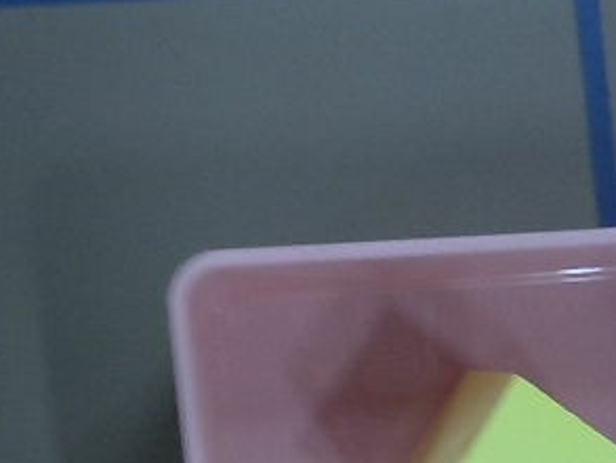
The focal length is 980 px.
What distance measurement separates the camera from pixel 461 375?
37.0 cm

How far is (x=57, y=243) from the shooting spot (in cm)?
36.4

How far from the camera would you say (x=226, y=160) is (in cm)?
37.2

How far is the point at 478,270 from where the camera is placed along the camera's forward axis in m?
0.352

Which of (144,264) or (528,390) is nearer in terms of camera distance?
(528,390)

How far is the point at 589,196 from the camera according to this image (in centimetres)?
38.3

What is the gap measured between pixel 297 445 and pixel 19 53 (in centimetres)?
18.1

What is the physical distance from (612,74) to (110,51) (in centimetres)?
19.4

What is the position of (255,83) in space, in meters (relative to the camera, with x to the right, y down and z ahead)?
(-0.020, -0.057, 0.375)

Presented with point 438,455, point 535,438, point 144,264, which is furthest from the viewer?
point 144,264

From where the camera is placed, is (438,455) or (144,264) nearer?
(438,455)

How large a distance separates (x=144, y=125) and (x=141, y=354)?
0.285 feet

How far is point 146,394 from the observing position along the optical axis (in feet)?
1.186

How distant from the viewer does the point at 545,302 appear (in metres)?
0.375

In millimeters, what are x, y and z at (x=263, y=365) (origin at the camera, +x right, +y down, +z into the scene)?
(-17, 50, 364)

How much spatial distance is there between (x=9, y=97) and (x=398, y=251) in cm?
17.3

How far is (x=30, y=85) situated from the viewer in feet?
1.206

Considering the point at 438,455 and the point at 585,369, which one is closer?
the point at 438,455

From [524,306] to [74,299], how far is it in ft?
0.559

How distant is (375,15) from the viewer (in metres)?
0.381

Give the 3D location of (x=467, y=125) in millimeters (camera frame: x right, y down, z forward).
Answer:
(62, -41, 381)

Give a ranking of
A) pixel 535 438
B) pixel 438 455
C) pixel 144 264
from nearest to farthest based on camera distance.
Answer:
pixel 535 438, pixel 438 455, pixel 144 264

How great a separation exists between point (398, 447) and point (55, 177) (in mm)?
164
